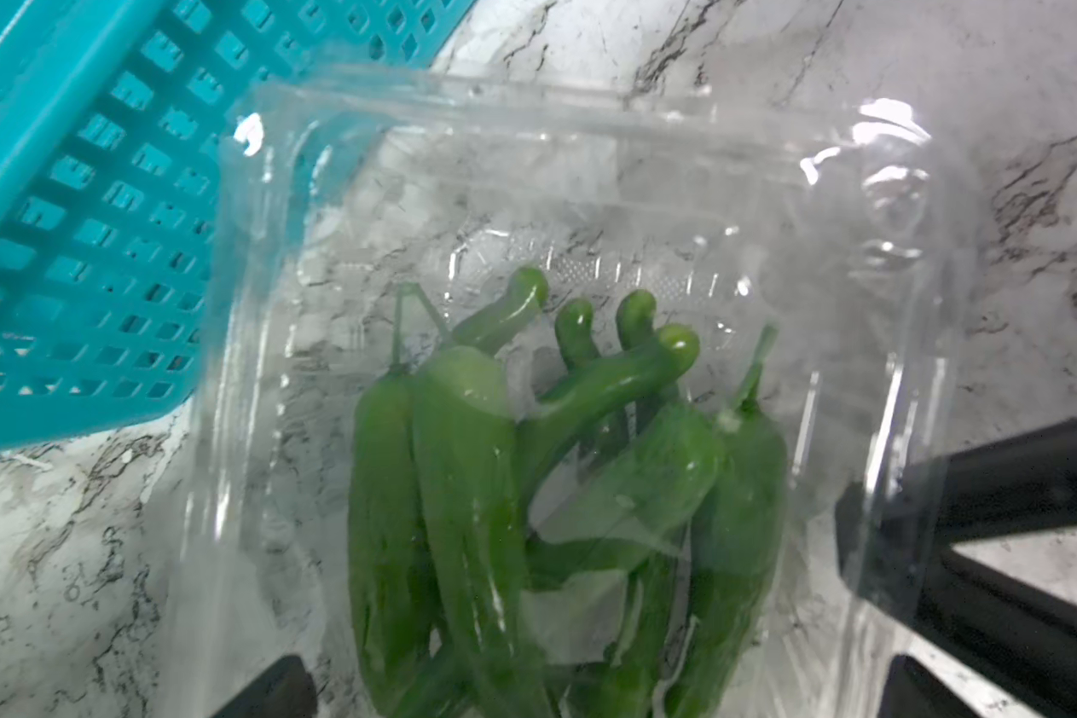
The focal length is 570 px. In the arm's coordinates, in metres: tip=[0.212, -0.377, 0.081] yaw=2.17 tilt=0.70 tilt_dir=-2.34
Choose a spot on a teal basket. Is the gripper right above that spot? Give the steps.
Teal basket: at (19, 11)
Where the gripper would land: (618, 603)
Gap right in the picture: about -0.265 m
Gap up in the picture: about 0.227 m
Picture right, in the arm's axes = (cos(yaw), sin(yaw)) = (cos(2.17), sin(2.17)) = (-0.564, 0.826)
Picture up, in the arm's axes = (-sin(yaw), cos(yaw)) = (-0.826, -0.564)
Move = gap right * picture right + gap up * picture up = -0.265 * (-0.564, 0.826) + 0.227 * (-0.826, -0.564) = (-0.038, -0.347) m
Target = tip + move = (0.212, -0.377) + (-0.038, -0.347) = (0.174, -0.724) m
Length of the move = sqrt((-0.038)^2 + (-0.347)^2) = 0.349 m
Lined up (within 0.02 m)? 0.349 >= 0.02, so no
